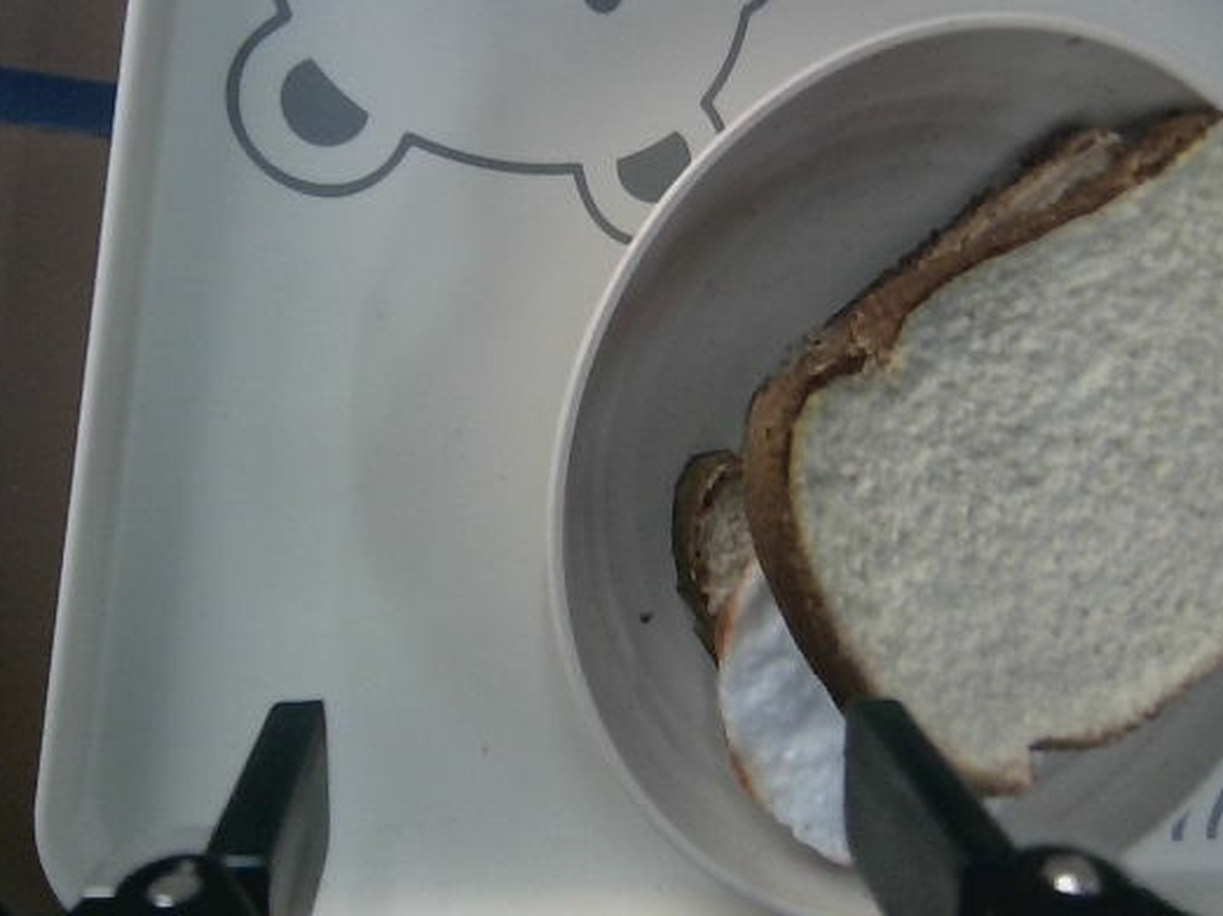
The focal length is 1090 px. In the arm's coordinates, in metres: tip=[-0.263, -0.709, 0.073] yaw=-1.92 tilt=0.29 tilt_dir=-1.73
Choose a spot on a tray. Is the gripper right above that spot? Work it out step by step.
Tray: at (373, 448)
Spot straight below the gripper: (463, 614)
Offset right in the picture ≈ -0.018 m
Offset up in the picture ≈ 0.037 m
Picture right, in the arm's axes = (cos(yaw), sin(yaw)) = (cos(-1.92), sin(-1.92)) = (-0.342, -0.940)
Picture up, in the arm's axes = (-sin(yaw), cos(yaw)) = (0.940, -0.342)
Move = offset right × picture right + offset up × picture up = -0.018 × (-0.342, -0.940) + 0.037 × (0.940, -0.342) = (0.041, 0.004) m
Goal = tip + move = (-0.263, -0.709) + (0.041, 0.004) = (-0.222, -0.705) m
Distance to move = √(0.041² + 0.004²) = 0.041 m
Lined up (within 0.02 m)? 0.041 ≥ 0.02, so no
